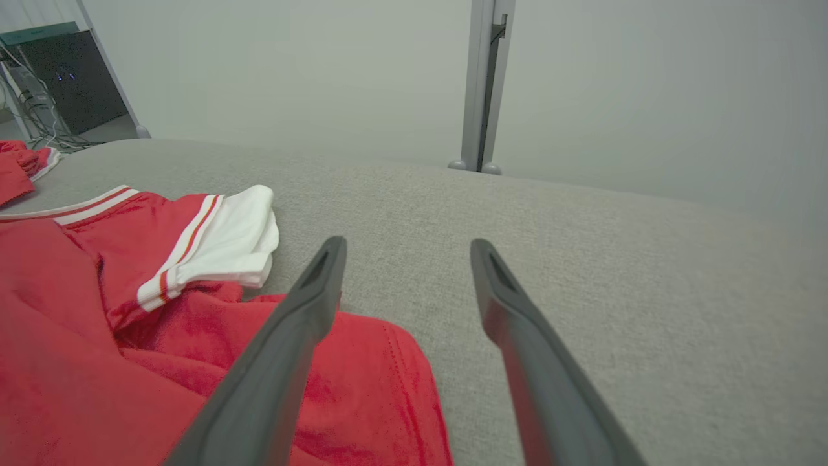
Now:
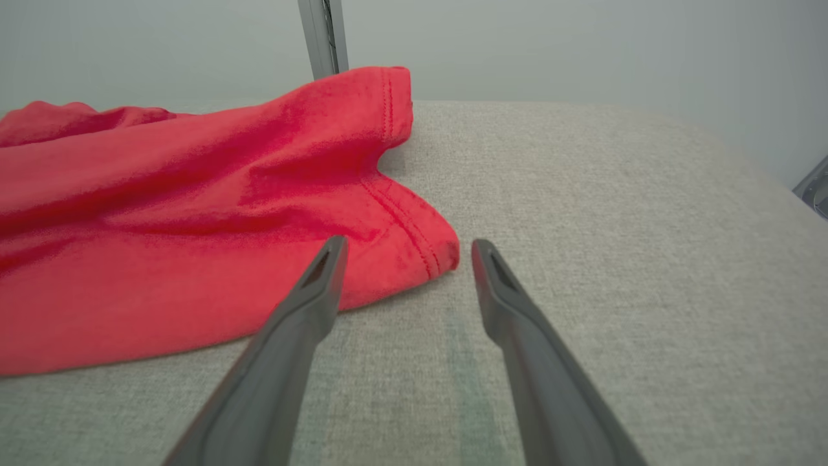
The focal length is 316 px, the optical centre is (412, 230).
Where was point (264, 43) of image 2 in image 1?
[430, 117]
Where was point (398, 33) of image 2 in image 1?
[548, 121]
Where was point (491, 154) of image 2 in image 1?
[670, 250]
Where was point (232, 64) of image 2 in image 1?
[400, 130]
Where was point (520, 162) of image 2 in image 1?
[699, 262]
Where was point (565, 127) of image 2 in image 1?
[736, 234]
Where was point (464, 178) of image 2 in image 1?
[650, 268]
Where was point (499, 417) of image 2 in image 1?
out of view
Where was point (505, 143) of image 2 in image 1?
[681, 241]
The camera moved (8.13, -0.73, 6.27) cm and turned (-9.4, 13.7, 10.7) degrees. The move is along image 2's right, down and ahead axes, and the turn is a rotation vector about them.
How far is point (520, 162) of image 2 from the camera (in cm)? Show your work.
Same point in image 1: (699, 262)
Lens distortion: too large to triangulate
Depth ≈ 21.0 cm
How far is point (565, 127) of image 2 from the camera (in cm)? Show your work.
Same point in image 1: (736, 234)
Lens distortion: too large to triangulate
Depth ≈ 25.0 cm
